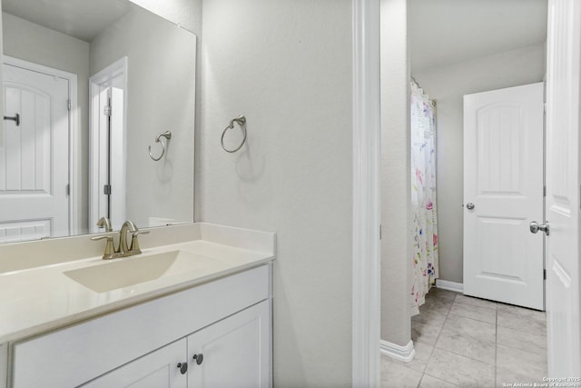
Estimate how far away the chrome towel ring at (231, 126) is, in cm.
140.8
